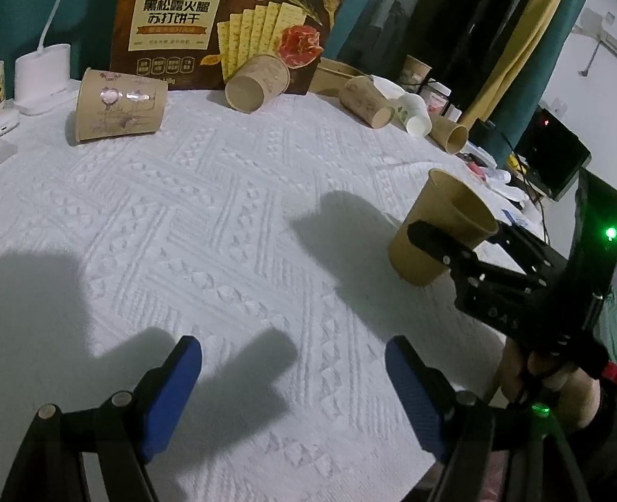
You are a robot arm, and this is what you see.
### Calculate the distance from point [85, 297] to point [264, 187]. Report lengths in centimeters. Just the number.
17.0

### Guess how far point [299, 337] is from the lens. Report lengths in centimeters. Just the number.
16.5

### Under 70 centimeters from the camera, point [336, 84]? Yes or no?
yes

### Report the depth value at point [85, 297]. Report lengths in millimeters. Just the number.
125

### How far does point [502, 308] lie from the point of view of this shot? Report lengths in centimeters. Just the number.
13.2

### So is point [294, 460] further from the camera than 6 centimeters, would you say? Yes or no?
yes

